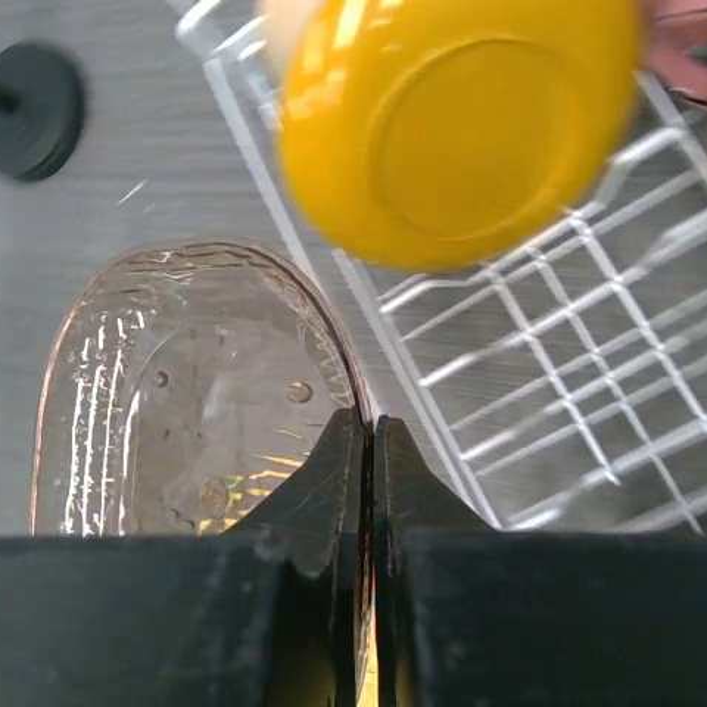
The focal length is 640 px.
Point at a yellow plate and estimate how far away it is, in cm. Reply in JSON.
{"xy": [458, 99], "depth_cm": 23.0}
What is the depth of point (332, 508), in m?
0.09
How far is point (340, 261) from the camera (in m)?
0.40
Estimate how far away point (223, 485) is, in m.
0.17
